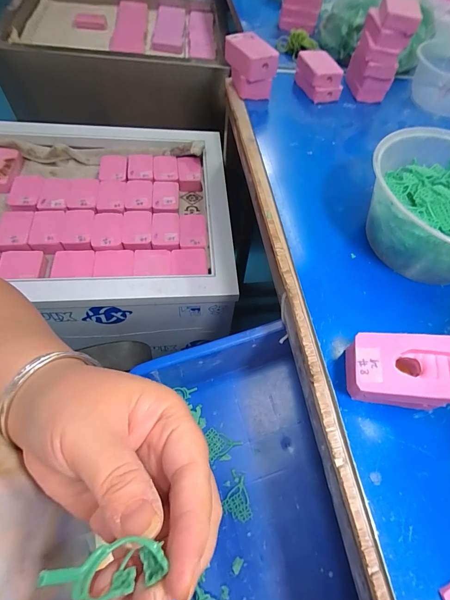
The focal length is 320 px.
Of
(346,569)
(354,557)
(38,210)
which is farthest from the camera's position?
(38,210)

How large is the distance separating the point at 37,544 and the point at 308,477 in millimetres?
251

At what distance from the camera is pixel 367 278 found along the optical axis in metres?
0.302

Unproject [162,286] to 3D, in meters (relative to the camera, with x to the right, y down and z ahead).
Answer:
(-0.088, -0.019, 0.467)

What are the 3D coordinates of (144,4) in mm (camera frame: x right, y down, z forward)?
(-213, -796, 886)

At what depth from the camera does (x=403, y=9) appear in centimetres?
39.6

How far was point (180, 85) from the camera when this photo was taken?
2.365 ft

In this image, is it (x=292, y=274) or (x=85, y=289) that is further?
(x=85, y=289)

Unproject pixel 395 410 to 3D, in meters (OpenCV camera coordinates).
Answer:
(0.133, 0.086, 0.236)

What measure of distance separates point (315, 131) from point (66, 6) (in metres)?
0.924

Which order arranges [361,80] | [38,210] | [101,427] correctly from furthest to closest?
[38,210], [361,80], [101,427]

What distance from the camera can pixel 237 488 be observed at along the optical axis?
0.334m

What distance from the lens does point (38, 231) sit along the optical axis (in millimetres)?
527

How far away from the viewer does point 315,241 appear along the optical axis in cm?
32.5

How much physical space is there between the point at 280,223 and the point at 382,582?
29.7 cm

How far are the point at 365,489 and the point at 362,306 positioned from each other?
0.149 metres

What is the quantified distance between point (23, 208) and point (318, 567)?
0.635 metres

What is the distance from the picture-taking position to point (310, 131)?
0.423 m

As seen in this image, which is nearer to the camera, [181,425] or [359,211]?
[181,425]

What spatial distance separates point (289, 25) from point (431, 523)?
2.600 ft

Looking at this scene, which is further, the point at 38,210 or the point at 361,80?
the point at 38,210

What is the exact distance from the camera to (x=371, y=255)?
31.9 centimetres

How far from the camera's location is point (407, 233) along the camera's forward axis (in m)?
0.267
